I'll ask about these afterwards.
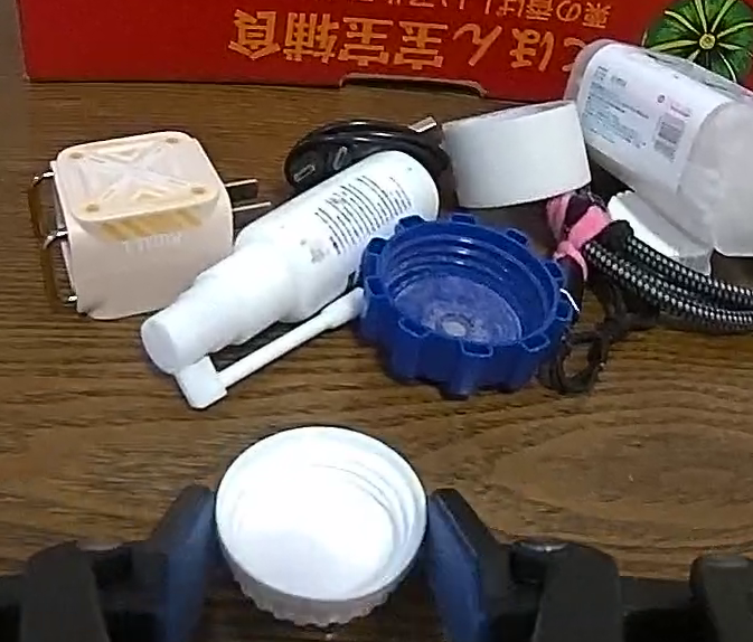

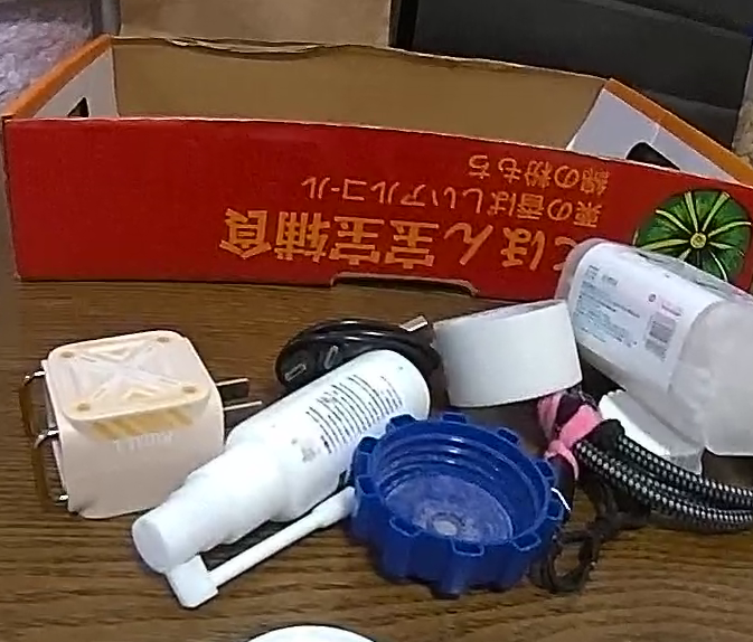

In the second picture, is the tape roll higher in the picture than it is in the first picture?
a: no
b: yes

a: no

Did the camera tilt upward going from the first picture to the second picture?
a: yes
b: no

a: yes

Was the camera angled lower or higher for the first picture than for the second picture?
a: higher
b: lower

b: lower

